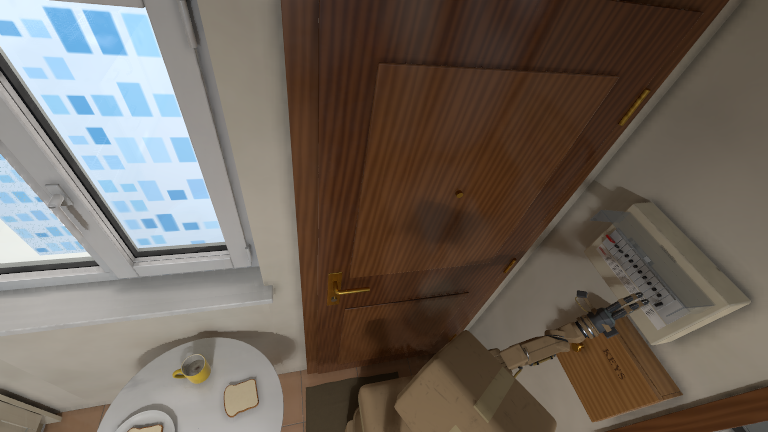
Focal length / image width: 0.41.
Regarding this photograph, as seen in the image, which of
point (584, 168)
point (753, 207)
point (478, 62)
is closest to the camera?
point (478, 62)

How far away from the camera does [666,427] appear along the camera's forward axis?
94.5 centimetres

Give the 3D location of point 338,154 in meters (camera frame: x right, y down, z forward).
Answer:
(-0.106, -0.144, 0.772)

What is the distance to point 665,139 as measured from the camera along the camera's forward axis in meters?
0.912

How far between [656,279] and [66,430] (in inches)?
101.86

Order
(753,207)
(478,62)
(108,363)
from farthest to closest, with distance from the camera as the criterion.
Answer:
(108,363), (753,207), (478,62)

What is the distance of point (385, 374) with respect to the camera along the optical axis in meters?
2.035

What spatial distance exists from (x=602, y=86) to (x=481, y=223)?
0.503 m

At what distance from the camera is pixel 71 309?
1.050m

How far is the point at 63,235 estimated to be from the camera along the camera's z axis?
31.842 meters

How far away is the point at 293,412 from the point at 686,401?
1728 mm

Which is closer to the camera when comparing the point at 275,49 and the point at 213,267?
the point at 275,49

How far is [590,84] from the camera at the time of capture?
0.764m

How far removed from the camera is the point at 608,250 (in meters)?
1.011

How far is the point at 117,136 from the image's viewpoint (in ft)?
50.738

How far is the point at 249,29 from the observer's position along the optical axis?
578 millimetres

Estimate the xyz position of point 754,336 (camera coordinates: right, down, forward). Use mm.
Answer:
(850, 276, 756)

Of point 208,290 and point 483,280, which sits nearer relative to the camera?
point 208,290

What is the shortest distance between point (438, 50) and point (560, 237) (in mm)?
977

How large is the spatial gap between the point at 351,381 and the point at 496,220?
143.0 cm

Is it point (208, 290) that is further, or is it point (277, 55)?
point (208, 290)

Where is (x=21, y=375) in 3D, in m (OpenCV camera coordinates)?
(-1.448, 0.637, 1.317)

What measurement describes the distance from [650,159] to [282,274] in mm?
1210
